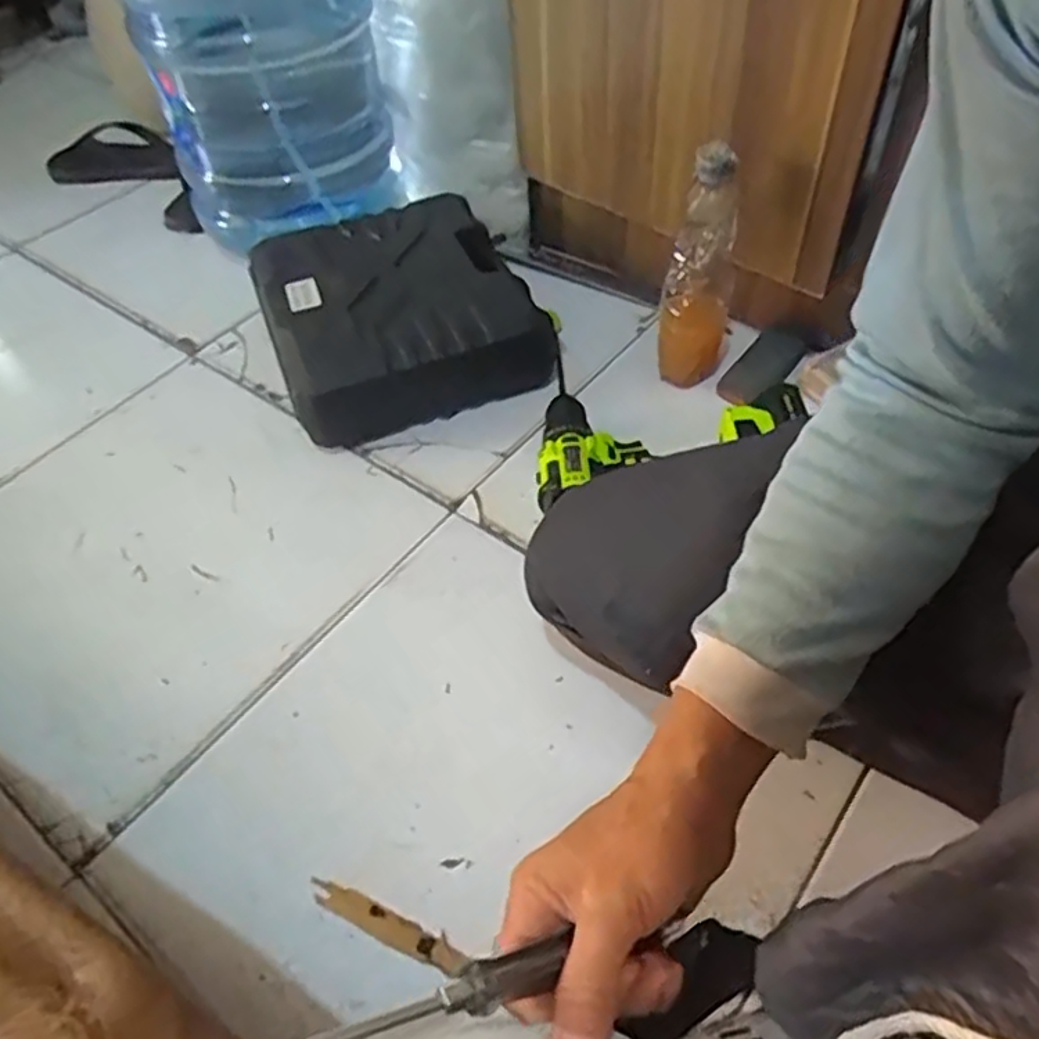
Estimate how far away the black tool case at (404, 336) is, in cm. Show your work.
Endpoints: (277, 361), (526, 284)
True size ≈ 27.9 cm
Size in the image = √((526 − 277)² + (361 − 284)²) = 261 px
Focal length ≈ 800 px
Depth = focal length × true size / size in the image = 800 × 27.9 / 261 = 85.5 cm
